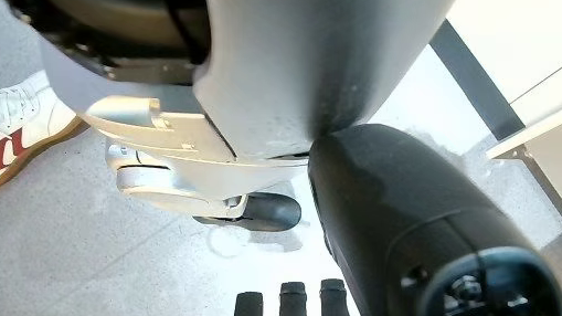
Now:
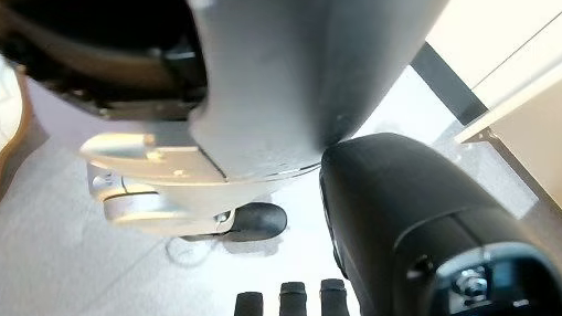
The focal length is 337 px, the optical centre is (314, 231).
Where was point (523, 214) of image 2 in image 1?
[550, 241]
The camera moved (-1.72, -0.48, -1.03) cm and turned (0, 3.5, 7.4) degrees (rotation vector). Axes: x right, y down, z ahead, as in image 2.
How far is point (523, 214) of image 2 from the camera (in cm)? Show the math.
In image 1: (550, 241)
Lens distortion: small
With the camera's turn undone = (550, 241) rotated by (0, -3.5, -7.4) degrees = (520, 213)
Disparity in x = 520 − 523 = -3 px, too small to triangulate
Depth by eye ≈ 88.3 cm
